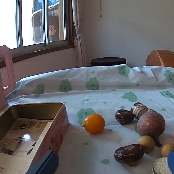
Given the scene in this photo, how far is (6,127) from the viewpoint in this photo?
0.859 ft

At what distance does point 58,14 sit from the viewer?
2097 mm

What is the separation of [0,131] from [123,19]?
259.5cm

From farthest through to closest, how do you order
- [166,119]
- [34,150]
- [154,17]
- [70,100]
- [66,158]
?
[154,17] > [70,100] > [166,119] > [34,150] > [66,158]

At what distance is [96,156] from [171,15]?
2.734 meters

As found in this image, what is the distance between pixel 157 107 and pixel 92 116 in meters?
0.171

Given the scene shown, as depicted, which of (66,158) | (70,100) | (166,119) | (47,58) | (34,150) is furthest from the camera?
(47,58)

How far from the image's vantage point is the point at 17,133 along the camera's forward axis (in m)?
0.255

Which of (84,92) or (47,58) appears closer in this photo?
(84,92)

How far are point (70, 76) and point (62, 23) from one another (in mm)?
2102

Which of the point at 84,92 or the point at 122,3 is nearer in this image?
the point at 84,92

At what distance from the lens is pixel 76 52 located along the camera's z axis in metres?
2.436

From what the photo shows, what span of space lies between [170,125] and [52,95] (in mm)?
340

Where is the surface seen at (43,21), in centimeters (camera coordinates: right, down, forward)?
(-67.4, -97.3, 172.5)

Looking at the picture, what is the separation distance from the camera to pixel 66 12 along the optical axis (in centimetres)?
214.8

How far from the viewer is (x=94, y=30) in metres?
2.501

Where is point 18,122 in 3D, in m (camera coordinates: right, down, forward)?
(-0.172, 0.077, 0.290)

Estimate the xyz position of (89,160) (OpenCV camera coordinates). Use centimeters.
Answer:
(0.0, 10.6, 17.3)

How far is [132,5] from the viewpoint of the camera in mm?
2107

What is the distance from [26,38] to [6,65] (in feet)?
4.386

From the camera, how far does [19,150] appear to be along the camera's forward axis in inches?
8.10

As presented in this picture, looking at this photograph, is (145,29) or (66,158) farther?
(145,29)

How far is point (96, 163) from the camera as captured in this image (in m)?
0.165
